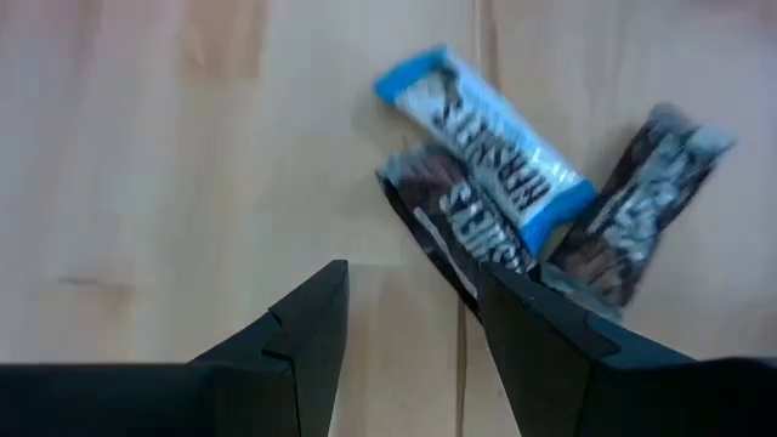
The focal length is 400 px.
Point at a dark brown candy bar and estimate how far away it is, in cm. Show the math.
Position in the image: (673, 153)
Opposite edges: (586, 285), (693, 124)
Apparent size = √((693 − 586)² + (285 − 124)²) = 193 px
Actual size ≈ 6.9 cm
Depth = focal length × actual size / apparent size = 400 × 6.9 / 193 = 14.3 cm
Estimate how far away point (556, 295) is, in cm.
8.3
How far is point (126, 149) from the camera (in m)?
0.173
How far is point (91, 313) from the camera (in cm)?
15.9
